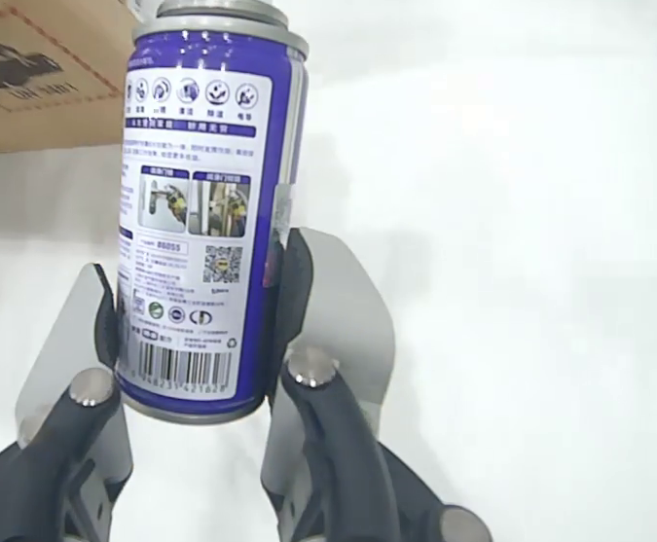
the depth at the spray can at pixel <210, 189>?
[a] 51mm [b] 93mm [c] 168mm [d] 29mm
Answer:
b
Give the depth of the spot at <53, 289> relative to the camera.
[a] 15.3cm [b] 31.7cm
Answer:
b
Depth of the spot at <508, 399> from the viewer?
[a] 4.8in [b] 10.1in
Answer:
b
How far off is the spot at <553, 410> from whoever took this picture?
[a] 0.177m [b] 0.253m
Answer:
b
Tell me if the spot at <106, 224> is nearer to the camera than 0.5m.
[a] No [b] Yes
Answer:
b
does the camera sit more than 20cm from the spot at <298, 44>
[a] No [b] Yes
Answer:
a
